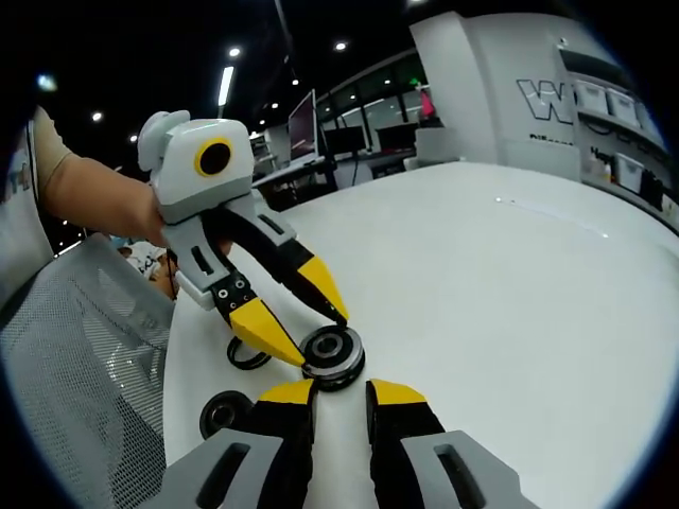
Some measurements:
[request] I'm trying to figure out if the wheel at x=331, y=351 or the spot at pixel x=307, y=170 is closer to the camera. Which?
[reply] The wheel at x=331, y=351
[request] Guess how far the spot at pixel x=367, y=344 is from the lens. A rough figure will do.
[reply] 151mm
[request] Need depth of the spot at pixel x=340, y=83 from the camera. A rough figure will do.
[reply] 3020mm
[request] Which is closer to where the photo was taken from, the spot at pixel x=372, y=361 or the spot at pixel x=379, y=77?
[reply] The spot at pixel x=372, y=361
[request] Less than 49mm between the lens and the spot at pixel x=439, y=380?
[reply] No
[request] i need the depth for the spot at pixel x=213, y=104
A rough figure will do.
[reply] 2486mm
